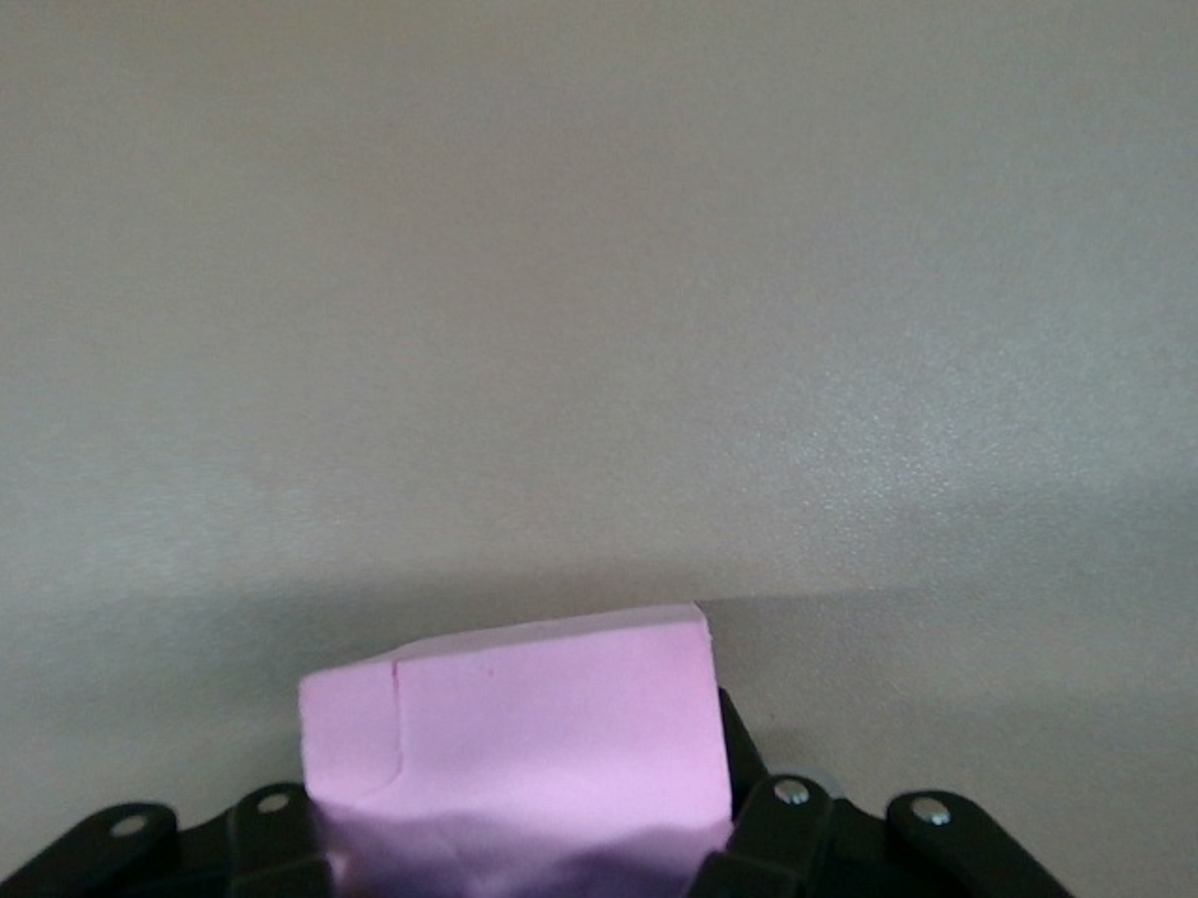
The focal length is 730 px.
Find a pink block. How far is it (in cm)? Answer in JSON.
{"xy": [534, 758], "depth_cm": 10.6}
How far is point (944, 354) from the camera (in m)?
0.184
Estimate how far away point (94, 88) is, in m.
0.208
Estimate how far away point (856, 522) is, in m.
0.181
